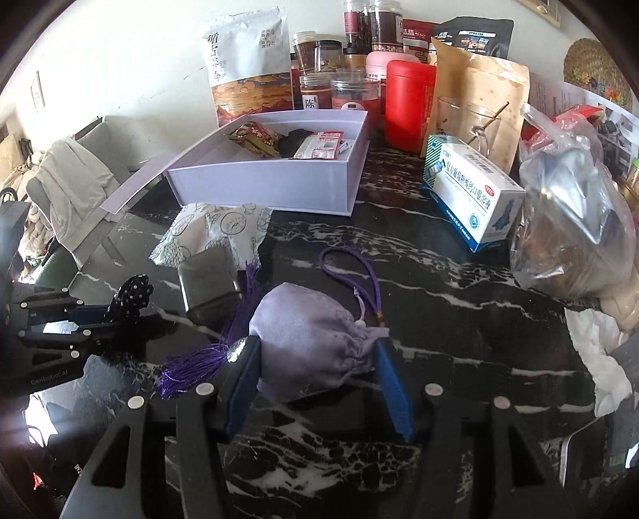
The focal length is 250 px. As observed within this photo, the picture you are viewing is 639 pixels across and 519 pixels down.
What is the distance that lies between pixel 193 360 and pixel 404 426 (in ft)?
0.47

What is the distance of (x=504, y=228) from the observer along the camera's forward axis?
0.18 meters

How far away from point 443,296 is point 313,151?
0.23 m

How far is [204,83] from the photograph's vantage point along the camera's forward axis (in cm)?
51.2

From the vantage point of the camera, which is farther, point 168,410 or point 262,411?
point 262,411

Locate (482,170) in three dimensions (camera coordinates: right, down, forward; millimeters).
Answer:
(144, -92, 164)

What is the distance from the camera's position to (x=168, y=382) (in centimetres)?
13.4

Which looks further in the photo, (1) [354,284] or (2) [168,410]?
(1) [354,284]

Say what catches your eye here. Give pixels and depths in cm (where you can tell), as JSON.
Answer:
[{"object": "red canister", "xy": [408, 103], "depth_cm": 27.8}, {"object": "lilac drawstring sachet", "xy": [307, 335], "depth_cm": 11.3}, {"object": "clear plastic bag", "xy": [575, 227]}]

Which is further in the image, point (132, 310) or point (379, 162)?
point (379, 162)

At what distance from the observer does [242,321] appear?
16.3 centimetres

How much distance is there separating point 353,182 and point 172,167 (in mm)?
225

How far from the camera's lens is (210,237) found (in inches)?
7.09

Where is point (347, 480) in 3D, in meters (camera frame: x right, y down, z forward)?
(0.017, 0.116, 0.102)

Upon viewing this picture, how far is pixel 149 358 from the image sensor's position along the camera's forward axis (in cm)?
15.6

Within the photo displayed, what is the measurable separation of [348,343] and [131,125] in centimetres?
116.3

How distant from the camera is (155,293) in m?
0.20

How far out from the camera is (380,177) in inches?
11.44
